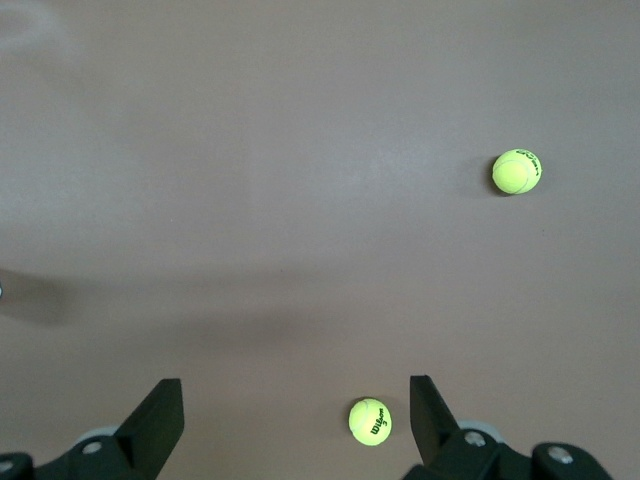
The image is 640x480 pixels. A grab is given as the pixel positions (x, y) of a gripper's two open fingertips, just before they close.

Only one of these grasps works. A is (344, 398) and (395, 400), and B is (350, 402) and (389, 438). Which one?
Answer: B

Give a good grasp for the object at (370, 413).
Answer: [[343, 424], [396, 414]]

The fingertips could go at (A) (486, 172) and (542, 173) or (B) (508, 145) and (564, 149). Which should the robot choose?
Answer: A

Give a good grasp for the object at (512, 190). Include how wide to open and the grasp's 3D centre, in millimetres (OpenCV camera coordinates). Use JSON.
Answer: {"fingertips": [[509, 144], [518, 200]], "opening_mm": 85, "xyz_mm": [294, -105, 588]}

